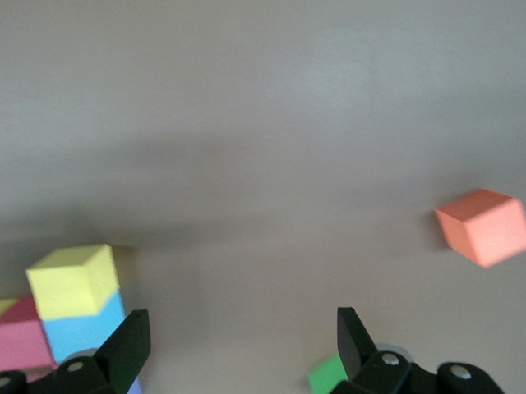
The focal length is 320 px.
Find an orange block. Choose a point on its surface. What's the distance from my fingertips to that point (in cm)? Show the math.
Where the fingertips would meet: at (243, 313), depth ~ 16.4 cm
Orange block: at (483, 226), depth ~ 35.0 cm
Forward = object depth - fingertip depth = 35.0 - 16.4 = 18.6 cm
Right of the fingertips ~ 25.4 cm
Down from the fingertips ~ -2.9 cm
Distance = sqrt(forward**2 + right**2 + down**2) = sqrt(18.6**2 + 25.4**2 + (-2.9)**2) = 31.6 cm
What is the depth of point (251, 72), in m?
0.35
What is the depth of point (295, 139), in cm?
37.1
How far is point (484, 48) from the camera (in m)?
0.35
